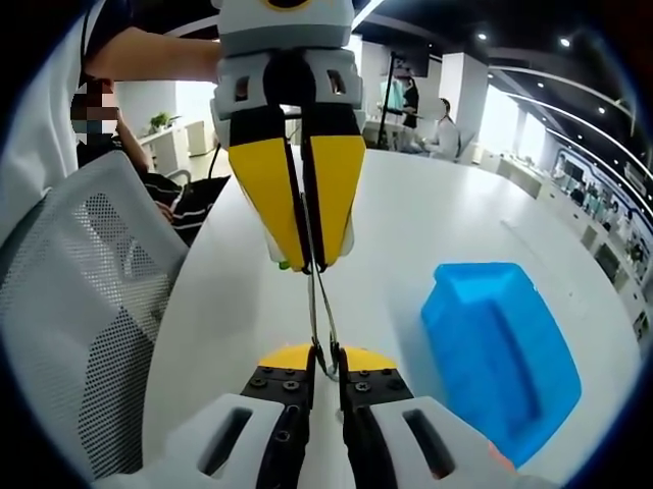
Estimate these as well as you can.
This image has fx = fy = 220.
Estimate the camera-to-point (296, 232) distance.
6.8 cm.

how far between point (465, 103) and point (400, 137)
221.8 cm.

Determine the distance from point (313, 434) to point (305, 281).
13.6 cm.

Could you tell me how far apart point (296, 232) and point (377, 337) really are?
12.9 cm.

